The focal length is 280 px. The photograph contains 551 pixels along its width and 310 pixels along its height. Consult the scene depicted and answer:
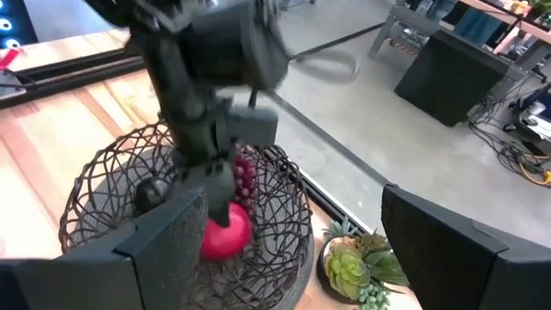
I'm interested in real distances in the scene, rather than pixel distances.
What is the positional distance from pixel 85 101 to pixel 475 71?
247.0cm

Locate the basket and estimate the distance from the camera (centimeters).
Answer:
(112, 186), 45.7 centimeters

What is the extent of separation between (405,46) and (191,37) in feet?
10.38

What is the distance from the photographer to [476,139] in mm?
2409

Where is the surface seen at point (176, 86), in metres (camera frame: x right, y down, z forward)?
(-0.085, -0.059, 0.242)

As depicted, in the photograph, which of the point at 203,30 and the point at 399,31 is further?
the point at 399,31

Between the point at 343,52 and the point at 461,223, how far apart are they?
2.96 metres

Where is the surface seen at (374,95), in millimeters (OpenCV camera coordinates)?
(885, -527, 2496)

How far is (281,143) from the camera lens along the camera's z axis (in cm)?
185.6

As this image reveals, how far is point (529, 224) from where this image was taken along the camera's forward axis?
1886mm

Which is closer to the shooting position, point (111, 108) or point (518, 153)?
point (111, 108)

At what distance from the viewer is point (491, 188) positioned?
203.5cm

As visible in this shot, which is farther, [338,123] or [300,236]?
[338,123]

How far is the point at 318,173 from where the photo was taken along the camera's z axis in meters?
1.76

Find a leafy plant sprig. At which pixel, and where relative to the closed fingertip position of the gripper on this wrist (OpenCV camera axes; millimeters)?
[349, 267], offset (93, 137, 277)

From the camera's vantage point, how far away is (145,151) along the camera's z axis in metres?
0.51

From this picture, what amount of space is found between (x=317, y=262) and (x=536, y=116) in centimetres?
308.0

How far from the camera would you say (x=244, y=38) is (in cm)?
19.9

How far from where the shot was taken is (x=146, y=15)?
0.21 meters
